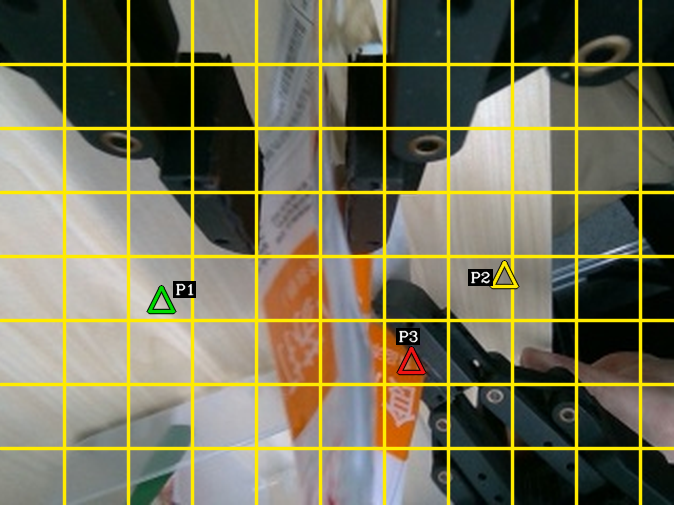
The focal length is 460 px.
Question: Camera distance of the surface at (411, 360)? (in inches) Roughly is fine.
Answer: approx. 6 inches

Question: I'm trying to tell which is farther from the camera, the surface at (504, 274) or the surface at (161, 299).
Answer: the surface at (504, 274)

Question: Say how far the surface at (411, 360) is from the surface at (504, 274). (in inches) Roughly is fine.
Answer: approx. 6 inches

